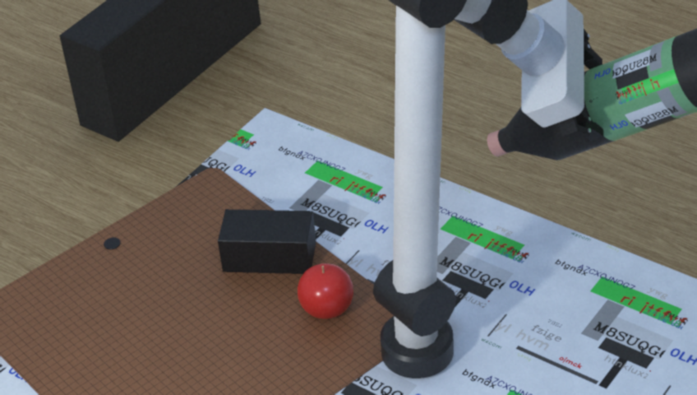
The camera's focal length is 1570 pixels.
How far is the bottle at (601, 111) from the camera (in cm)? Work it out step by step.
Physical size ≈ 8.6 cm
Opposite edges: (586, 71), (613, 141)
Size in the image = sqrt((613 - 586)^2 + (141 - 71)^2) = 75 px
Distance from the camera = focal length * physical size / size in the image = 1570 * 8.6 / 75 = 180.0 cm
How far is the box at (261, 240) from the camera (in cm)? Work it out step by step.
Physical size ≈ 12.4 cm
Opposite edges: (218, 240), (315, 242)
Size in the image = sqrt((315 - 218)^2 + (242 - 240)^2) = 97 px
Distance from the camera = focal length * physical size / size in the image = 1570 * 12.4 / 97 = 200.7 cm
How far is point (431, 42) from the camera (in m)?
1.549
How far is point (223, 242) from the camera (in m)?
1.945
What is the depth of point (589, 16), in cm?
377.1
